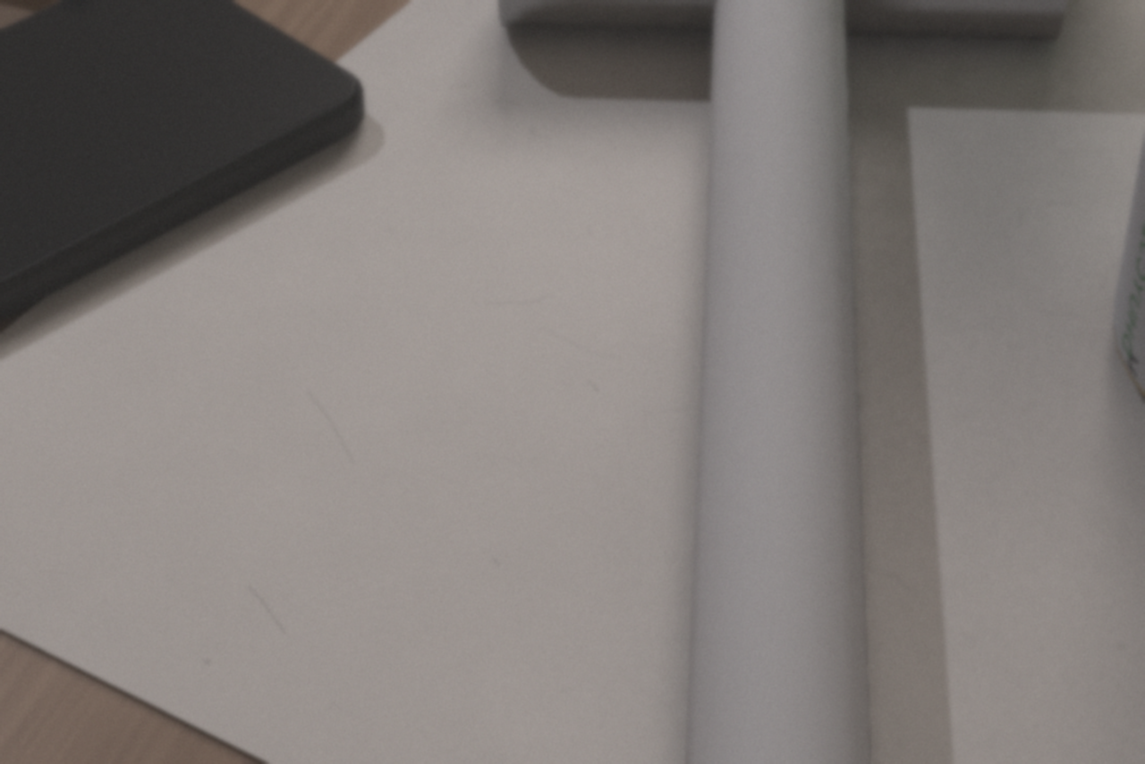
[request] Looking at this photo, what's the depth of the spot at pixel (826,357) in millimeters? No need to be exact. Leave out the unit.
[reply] 364
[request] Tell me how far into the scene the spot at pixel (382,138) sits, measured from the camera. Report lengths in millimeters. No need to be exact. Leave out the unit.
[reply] 450
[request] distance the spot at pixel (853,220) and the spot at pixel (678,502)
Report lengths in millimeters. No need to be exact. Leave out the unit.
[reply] 81
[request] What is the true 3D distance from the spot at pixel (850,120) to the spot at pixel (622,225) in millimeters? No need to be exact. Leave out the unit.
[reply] 55
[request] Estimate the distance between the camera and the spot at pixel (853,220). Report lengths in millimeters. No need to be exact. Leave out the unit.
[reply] 429
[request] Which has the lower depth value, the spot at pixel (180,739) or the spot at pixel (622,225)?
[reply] spot at pixel (180,739)
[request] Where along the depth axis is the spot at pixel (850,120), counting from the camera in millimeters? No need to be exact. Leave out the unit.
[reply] 452
